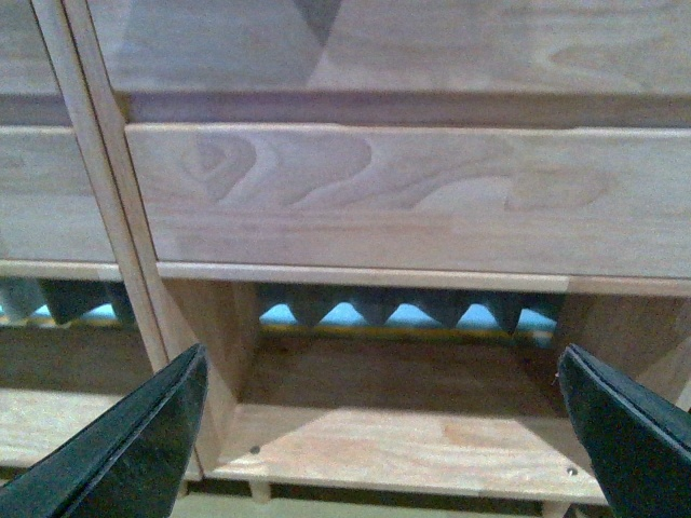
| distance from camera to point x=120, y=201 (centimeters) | 39.5 |
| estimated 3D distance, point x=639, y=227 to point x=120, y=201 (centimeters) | 46.6 |
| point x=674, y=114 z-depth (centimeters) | 31.8 |
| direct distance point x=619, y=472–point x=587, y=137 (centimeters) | 31.3 |
